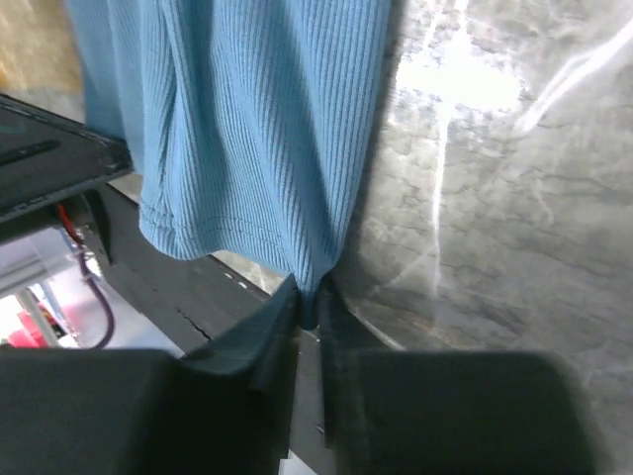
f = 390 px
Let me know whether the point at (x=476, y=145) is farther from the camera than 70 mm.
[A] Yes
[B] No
[A]
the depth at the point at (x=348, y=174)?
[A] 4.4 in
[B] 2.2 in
[A]
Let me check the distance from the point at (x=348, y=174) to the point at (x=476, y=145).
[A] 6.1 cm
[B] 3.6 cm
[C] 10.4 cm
[B]
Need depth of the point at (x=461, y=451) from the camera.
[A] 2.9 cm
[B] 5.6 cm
[A]
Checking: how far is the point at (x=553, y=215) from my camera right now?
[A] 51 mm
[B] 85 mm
[B]
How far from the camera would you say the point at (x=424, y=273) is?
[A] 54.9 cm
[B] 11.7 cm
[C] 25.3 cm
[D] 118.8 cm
[B]
